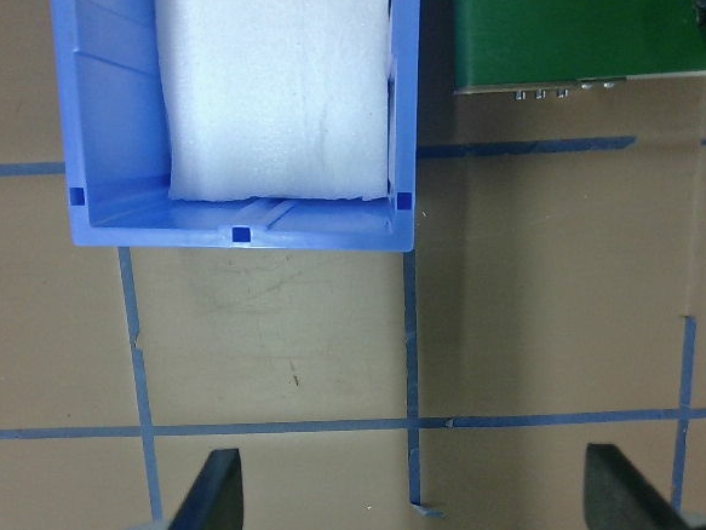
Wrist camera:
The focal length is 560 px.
<question>Determine whether the point at (251, 443) is positioned farther from the camera than the point at (332, 212).</question>
<answer>yes</answer>
<question>So how far away from us is the point at (656, 444) in this picture? Give it in centimeters. Just the number.</question>
<answer>50.4</answer>
<question>Depth ordering question: the point at (105, 199) in front of the point at (598, 242) relative to the camera?</question>
<answer>yes</answer>
<question>Looking at this photo, what's the depth of the point at (690, 24)? Give it in centimeters. Just the number.</question>
<answer>35.8</answer>
<question>Estimate the distance between the camera and the point at (322, 436). Give it in centimeters. Just the number.</question>
<answer>51.2</answer>
